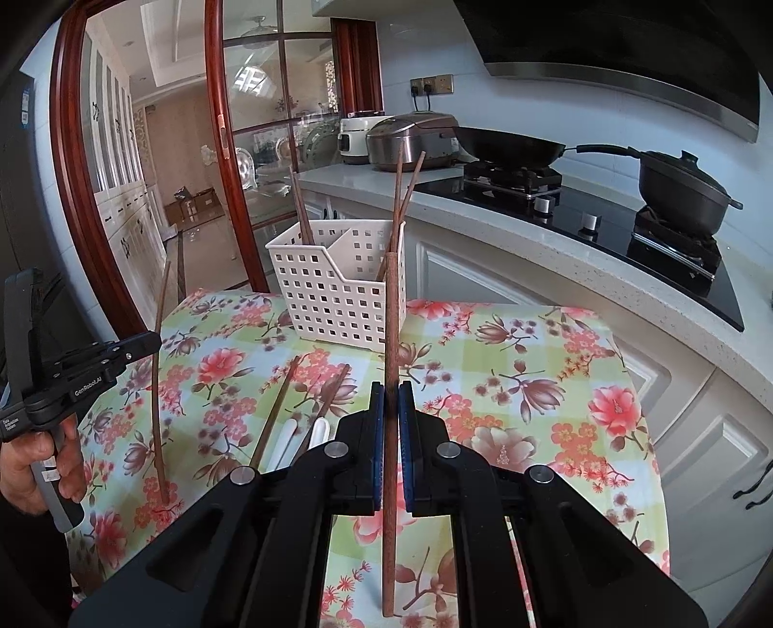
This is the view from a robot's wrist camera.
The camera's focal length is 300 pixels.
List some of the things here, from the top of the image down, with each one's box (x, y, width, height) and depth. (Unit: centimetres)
1. brown rice cooker: [366, 112, 93, 59], 85.3 cm
2. white rice cooker: [338, 115, 52, 50], 111.4 cm
3. black wok: [454, 127, 111, 43], 57.0 cm
4. cardboard box: [194, 189, 26, 23], 452.9 cm
5. cardboard box: [164, 200, 20, 25], 409.7 cm
6. white plastic basket: [266, 219, 140, 134], 33.5 cm
7. white spoon: [309, 417, 21, 32], 28.1 cm
8. white spoon: [266, 418, 32, 54], 29.0 cm

